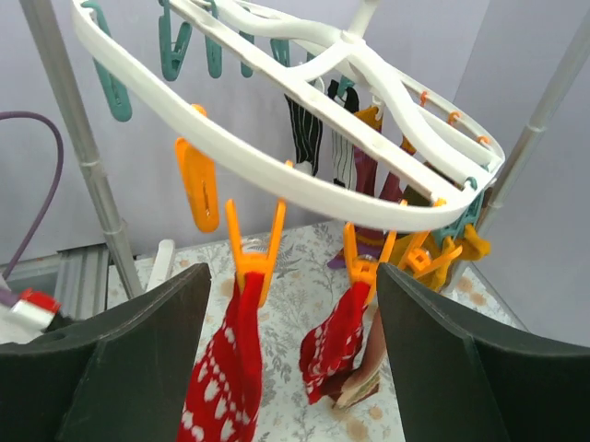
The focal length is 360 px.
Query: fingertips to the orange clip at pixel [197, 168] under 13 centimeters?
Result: Yes.
